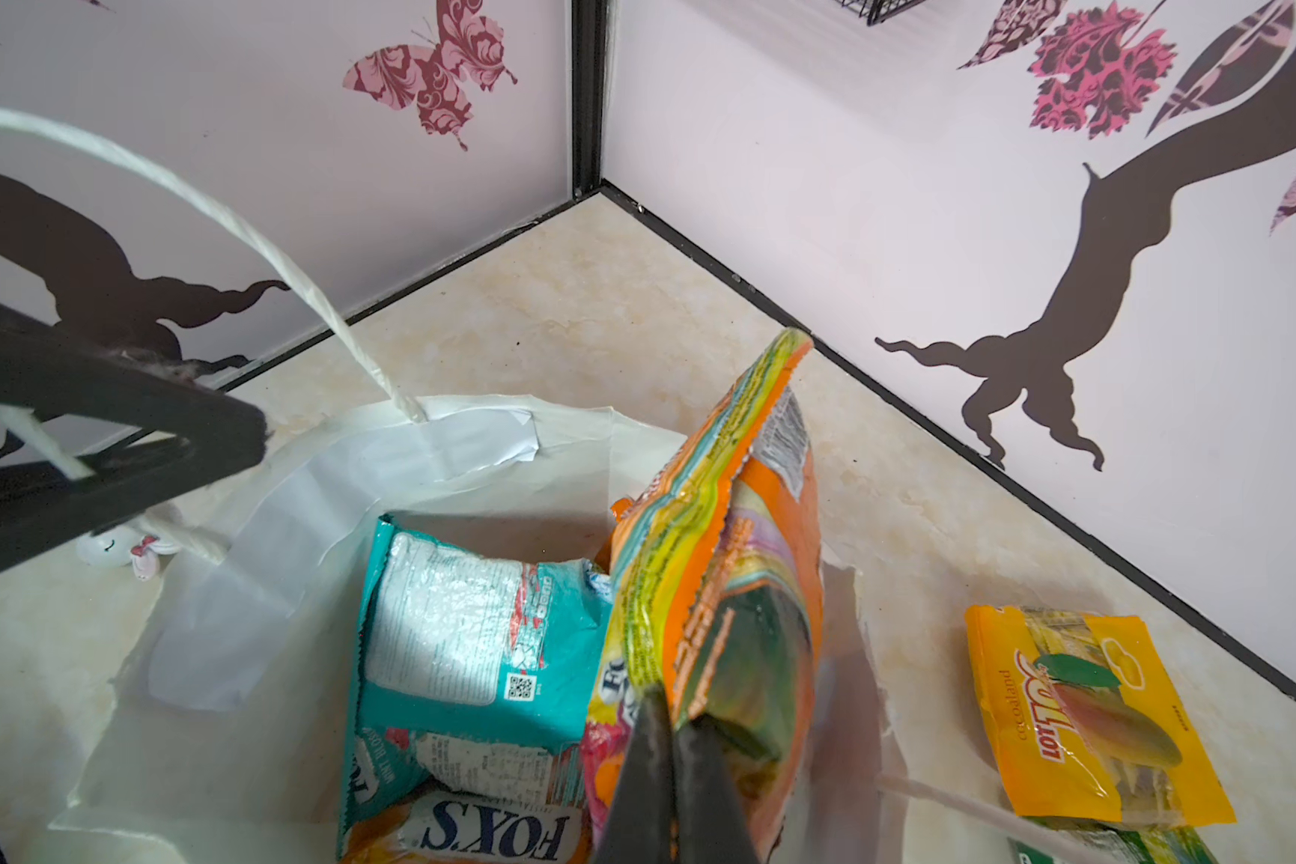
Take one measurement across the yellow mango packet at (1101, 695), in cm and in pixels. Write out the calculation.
True size ≈ 14.5 cm
Opposite edges: (1094, 819), (1106, 617)
Size in the image = √((1106 - 1094)² + (819 - 617)²) = 202 px
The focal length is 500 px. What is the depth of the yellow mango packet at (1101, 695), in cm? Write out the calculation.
Depth = focal length · true size / size in the image = 500 · 14.5 / 202 = 35.9 cm
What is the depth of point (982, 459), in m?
0.585
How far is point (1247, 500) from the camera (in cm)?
45.4
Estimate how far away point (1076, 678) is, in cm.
37.9
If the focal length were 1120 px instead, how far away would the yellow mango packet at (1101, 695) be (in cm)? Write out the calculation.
Depth = focal length · true size / size in the image = 1120 · 14.5 / 202 = 80.4 cm
